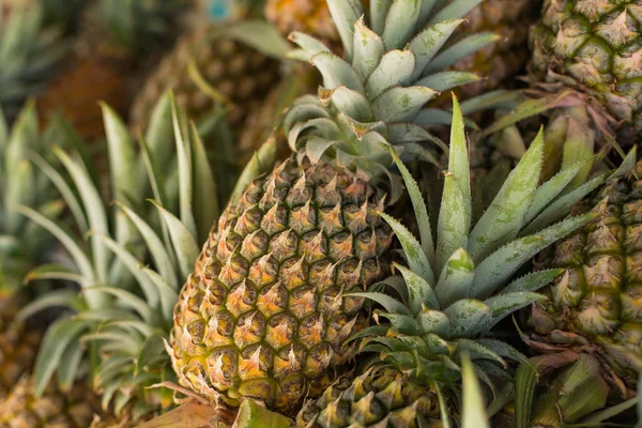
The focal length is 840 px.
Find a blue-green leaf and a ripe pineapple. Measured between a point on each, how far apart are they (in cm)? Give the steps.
Blue-green leaf: at (454, 197), depth ≈ 45.7 cm
Ripe pineapple: at (214, 71), depth ≈ 75.8 cm
Offset in the image plane ≈ 20.8 cm
Depth offset = 75.8 - 45.7 = 30.1 cm
Distance = sqrt(offset in the image plane^2 + depth offset^2) = sqrt(20.8^2 + 30.1^2) = 36.6 cm
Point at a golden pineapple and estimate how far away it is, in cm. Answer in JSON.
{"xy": [279, 285], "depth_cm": 48.6}
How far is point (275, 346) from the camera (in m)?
0.484
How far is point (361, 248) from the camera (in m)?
0.500
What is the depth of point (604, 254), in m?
0.473
